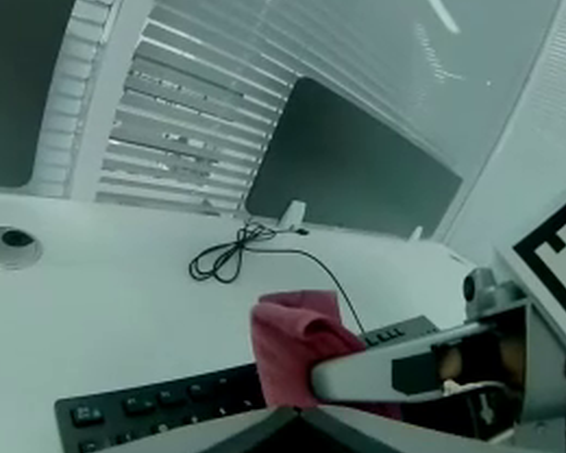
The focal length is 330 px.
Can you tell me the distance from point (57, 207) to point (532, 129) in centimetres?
140.9

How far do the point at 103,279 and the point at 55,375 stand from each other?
4.55 inches

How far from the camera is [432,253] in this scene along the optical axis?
3.165ft

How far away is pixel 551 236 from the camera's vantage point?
13.8 cm

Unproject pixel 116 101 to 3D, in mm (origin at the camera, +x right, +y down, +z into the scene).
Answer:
(-198, -151, 361)

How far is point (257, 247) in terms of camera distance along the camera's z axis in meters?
0.487

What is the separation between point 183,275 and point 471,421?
29.3cm

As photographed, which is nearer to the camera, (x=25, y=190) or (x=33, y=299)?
(x=33, y=299)

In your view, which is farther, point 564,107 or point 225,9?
point 564,107

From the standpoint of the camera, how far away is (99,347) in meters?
0.212

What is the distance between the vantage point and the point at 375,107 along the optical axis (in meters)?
0.654

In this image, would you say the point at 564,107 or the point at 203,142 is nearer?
the point at 203,142

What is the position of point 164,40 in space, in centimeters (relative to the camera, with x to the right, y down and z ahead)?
(-15.0, -23.6, 37.8)

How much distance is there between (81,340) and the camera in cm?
21.0

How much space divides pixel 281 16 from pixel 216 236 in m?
0.342

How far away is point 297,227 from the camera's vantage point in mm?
616

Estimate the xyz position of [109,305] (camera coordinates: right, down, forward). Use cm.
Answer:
(-14.6, 6.5, 25.4)

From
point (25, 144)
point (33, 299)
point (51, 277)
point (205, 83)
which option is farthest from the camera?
point (205, 83)

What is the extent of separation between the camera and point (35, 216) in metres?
0.319

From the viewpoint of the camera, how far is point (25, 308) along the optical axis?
0.209m

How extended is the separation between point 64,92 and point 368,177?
0.567 metres

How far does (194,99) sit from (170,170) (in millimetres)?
107

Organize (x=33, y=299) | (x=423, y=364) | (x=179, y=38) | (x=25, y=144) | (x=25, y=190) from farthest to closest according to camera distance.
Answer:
(x=179, y=38)
(x=25, y=190)
(x=25, y=144)
(x=33, y=299)
(x=423, y=364)
